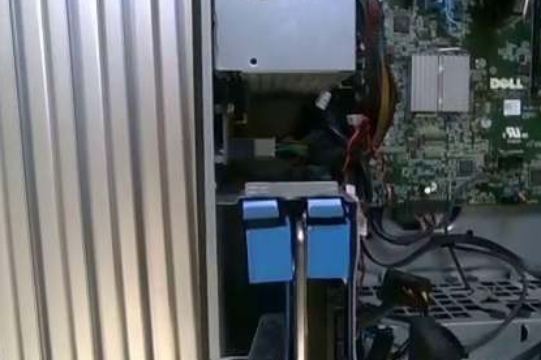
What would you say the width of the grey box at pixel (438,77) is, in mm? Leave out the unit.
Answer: 45
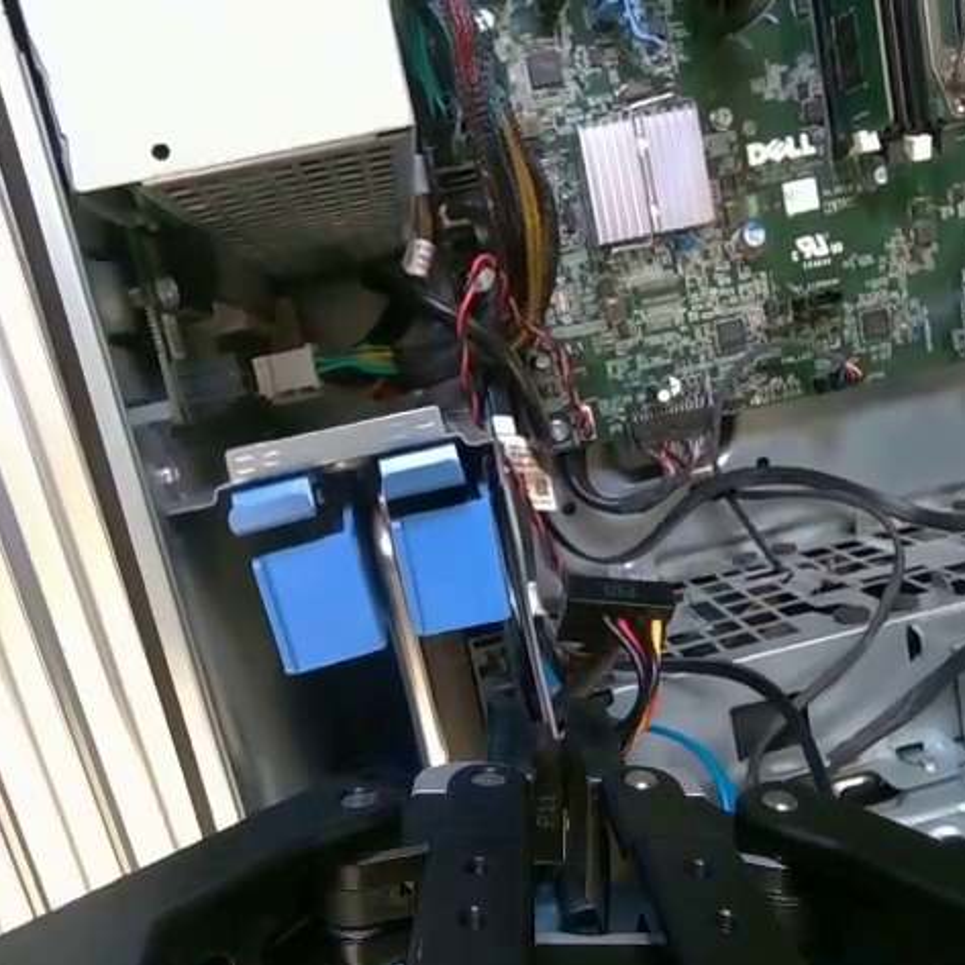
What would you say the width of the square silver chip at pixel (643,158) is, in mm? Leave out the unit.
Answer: 45
